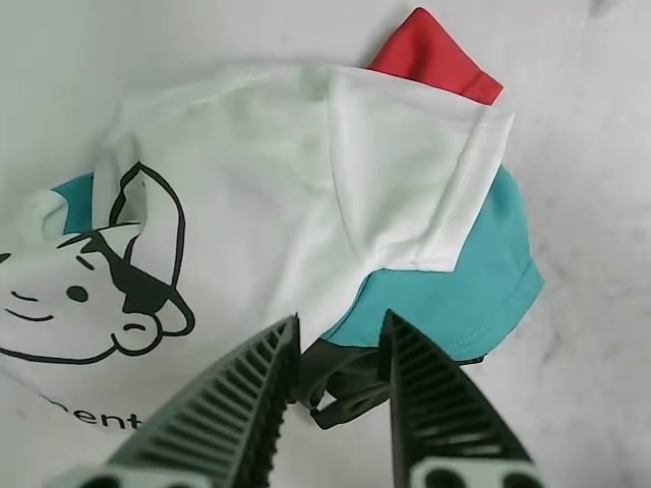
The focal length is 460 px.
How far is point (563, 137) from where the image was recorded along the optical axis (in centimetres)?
27.1

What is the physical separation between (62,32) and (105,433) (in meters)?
0.277

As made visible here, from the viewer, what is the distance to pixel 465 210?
21.1 cm

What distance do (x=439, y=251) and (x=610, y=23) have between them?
187 mm

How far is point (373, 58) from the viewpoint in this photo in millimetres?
289

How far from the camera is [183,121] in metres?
0.226

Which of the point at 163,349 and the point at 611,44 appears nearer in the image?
the point at 163,349

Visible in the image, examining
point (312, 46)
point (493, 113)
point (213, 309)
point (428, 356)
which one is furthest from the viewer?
point (312, 46)

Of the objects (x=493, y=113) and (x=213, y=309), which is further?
(x=493, y=113)

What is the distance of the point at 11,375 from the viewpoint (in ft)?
0.739

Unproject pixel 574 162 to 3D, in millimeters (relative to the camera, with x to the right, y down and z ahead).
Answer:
(145, -48, 270)

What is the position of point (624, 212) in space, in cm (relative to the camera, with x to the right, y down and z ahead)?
(17.2, -1.8, 26.6)

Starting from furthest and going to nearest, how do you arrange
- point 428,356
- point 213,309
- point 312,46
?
point 312,46
point 213,309
point 428,356

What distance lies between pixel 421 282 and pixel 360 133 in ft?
0.263

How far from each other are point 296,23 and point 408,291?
0.195m

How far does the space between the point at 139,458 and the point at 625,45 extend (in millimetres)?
319

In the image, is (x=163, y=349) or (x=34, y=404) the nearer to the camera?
(x=163, y=349)

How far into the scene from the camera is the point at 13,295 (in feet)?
0.659

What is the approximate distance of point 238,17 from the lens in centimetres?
30.3

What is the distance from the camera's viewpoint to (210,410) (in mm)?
91

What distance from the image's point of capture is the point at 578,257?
0.268 metres

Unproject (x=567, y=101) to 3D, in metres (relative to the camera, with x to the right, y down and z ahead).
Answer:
(0.142, -0.085, 0.271)

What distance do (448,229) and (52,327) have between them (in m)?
0.188
